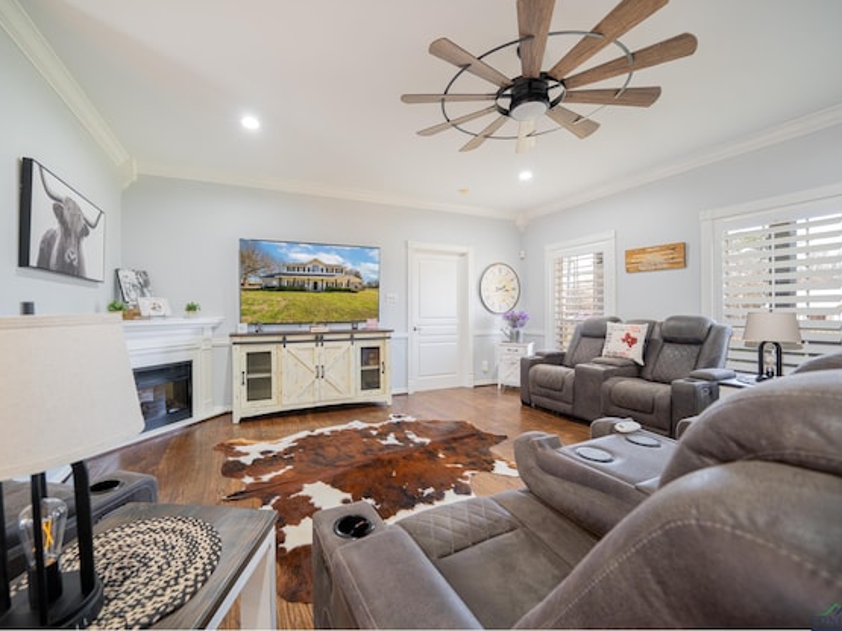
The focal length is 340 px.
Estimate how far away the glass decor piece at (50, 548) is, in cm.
65.2
